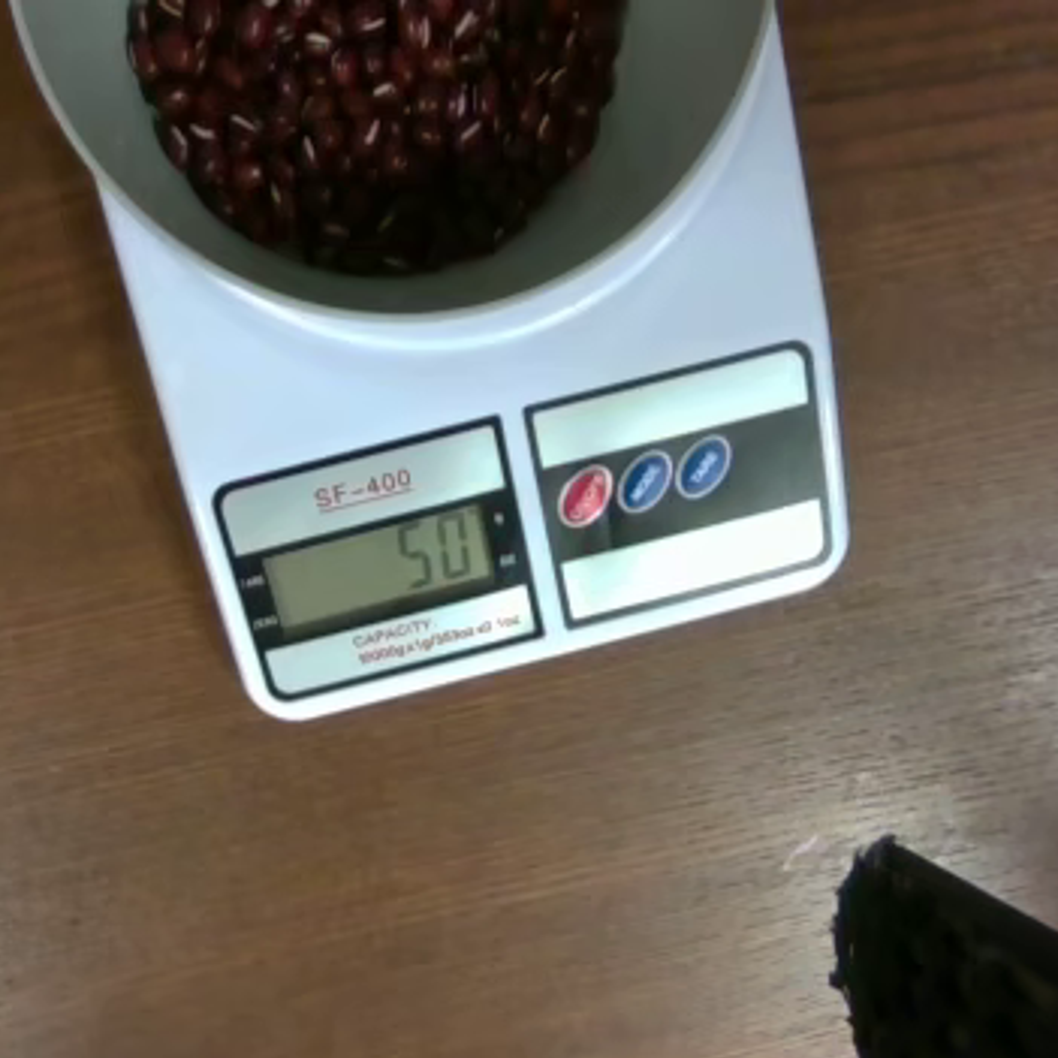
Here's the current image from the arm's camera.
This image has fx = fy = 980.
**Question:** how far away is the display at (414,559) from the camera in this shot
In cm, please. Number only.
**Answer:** 23.1

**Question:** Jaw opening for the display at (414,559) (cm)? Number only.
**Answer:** 1.8

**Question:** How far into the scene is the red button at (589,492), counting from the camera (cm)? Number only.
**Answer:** 23.1

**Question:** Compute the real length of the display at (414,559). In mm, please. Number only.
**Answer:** 52

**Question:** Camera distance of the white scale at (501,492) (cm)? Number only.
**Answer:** 22.9

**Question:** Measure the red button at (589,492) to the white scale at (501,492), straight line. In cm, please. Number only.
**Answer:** 2.1

